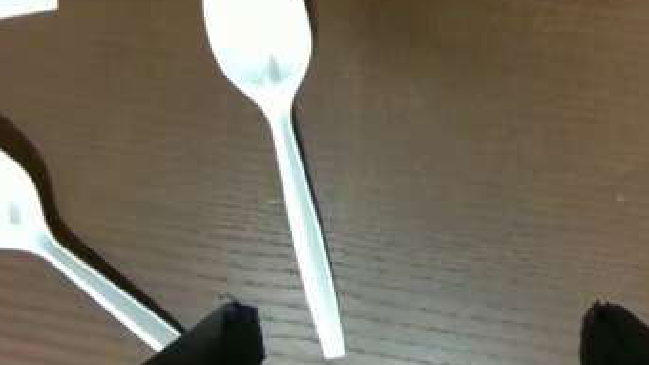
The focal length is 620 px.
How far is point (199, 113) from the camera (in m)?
0.240
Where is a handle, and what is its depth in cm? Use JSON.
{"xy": [298, 195], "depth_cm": 24.4}
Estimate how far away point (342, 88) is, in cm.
24.1
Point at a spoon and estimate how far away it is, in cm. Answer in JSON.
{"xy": [254, 14], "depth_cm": 23.1}
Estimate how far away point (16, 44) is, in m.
0.234
